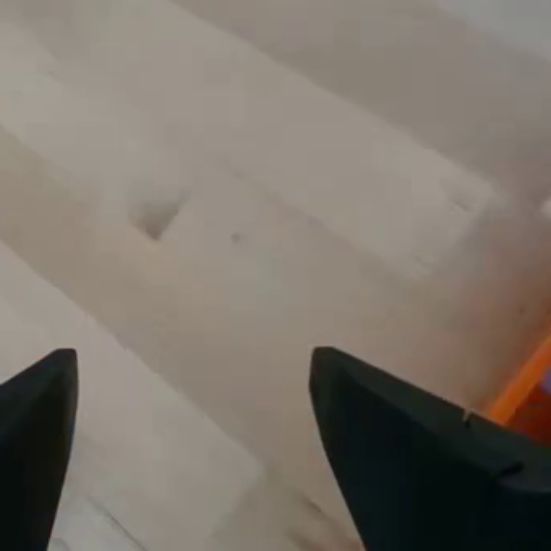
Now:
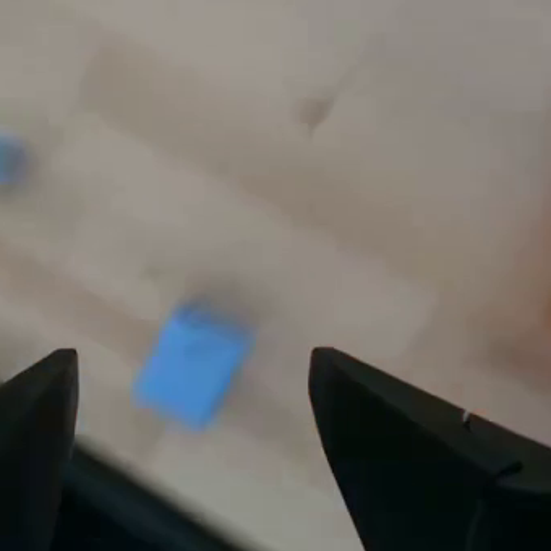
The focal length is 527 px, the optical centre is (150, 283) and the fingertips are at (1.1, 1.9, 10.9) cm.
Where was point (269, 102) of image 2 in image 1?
[115, 202]
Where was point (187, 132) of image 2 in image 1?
[27, 219]
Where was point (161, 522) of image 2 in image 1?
out of view
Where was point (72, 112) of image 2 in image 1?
out of view
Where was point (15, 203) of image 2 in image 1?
out of view
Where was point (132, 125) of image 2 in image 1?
out of view
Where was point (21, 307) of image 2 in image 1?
out of view
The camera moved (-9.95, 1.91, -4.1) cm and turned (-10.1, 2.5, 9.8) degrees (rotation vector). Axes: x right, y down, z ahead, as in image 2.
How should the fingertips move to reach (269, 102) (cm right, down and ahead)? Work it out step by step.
In image 1: (115, 202)
Lens distortion: small
Corrected for the turn = (115, 202) rotated by (10.1, -2.5, -9.8) degrees = (68, 113)
Shift in x = 68 - 269 = -201 px
Pixels from centre = 68 - 150 = -82 px
Depth = (focal length × move right - pixels from centre × move ahead) / shift = (527 × (-9.95) - (-82) × (-4.1)) / (-201) = (-5243.65 - 336.2) / (-201) = -5579.85 / (-201) = 27.8 cm
Right of the camera = (x - centre x) × depth / focal length = (269 - 150) × 27.8 / 527 = 6.3 cm
Down from the camera = (y - centre y) × depth / focal length = (102 - 283) × 27.8 / 527 = -9.5 cm
From the fingertips = (right, down, depth) - fingertips = (6.3, -9.5, 27.8) - (1.1, 1.9, 10.9) = (5.2, -11.4, 16.9) cm
Between the fingers? no
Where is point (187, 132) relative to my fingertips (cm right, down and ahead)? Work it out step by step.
In image 1: (27, 219)
Lens distortion: small
Corrected for the turn = (27, 219) rotated by (10.1, -2.5, -9.8) degrees = (-20, 146)
Shift in x = -20 - 187 = -207 px
Pixels from centre = -20 - 150 = -170 px
Depth = (focal length × move right - pixels from centre × move ahead) / shift = (527 × (-9.95) - (-170) × (-4.1)) / (-207) = (-5243.65 - 697) / (-207) = -5940.65 / (-207) = 28.7 cm
Right of the camera = (x - centre x) × depth / focal length = (187 - 150) × 28.7 / 527 = 2.0 cm
Down from the camera = (y - centre y) × depth / focal length = (132 - 283) × 28.7 / 527 = -8.2 cm
From the fingertips = (right, down, depth) - fingertips = (2.0, -8.2, 28.7) - (1.1, 1.9, 10.9) = (0.9, -10.1, 17.8) cm
Between the fingers? no
